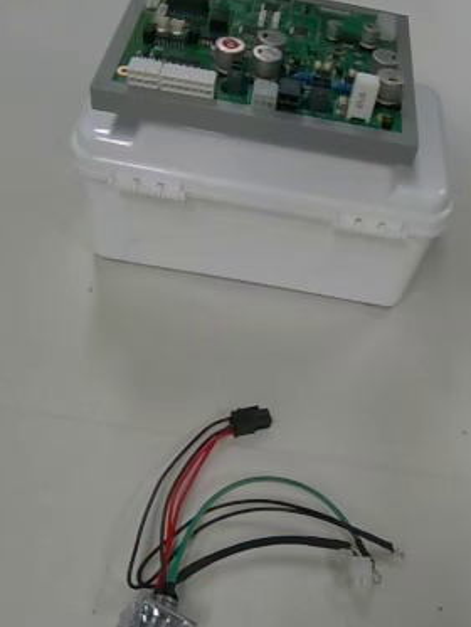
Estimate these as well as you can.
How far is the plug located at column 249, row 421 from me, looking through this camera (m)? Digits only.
0.420
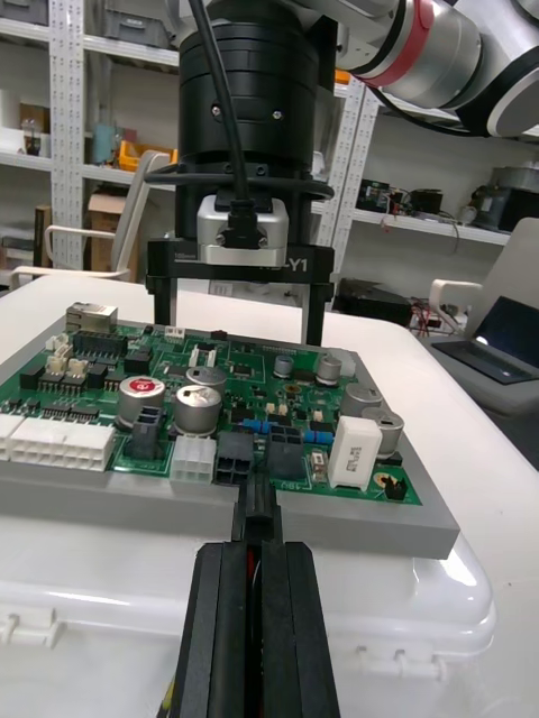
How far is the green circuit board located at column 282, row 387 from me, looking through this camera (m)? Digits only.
0.237
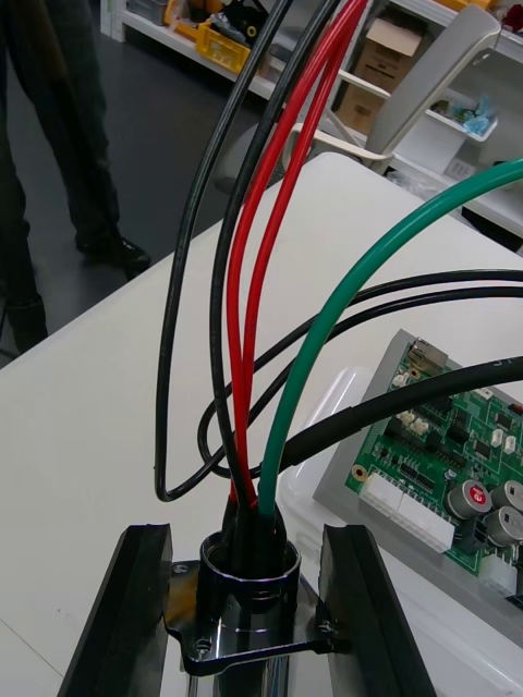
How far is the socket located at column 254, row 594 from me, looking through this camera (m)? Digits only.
0.086
